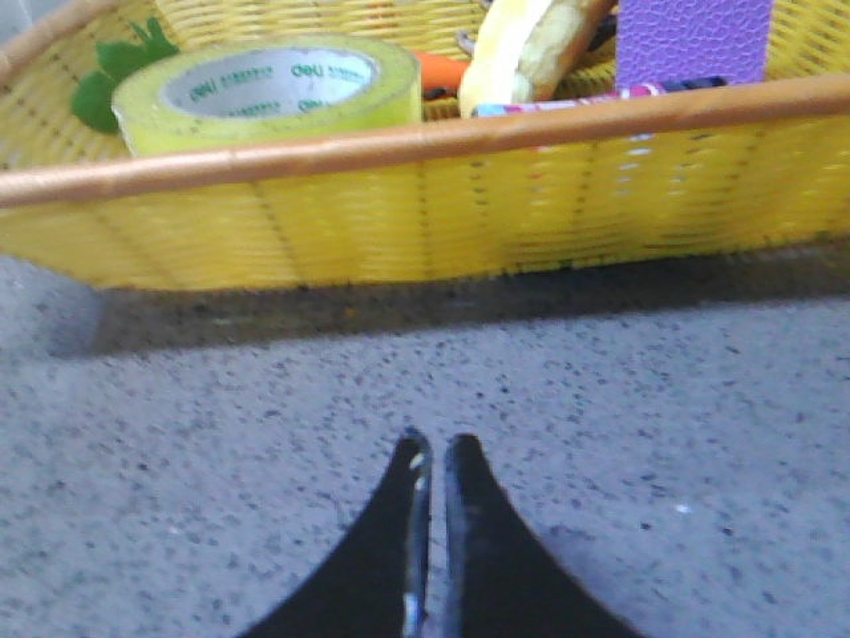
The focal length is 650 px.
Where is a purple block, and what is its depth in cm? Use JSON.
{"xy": [668, 39], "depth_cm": 27.8}
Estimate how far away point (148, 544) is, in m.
0.158
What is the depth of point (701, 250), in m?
0.221
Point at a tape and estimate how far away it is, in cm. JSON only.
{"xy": [296, 85], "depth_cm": 28.6}
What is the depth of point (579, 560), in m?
0.148
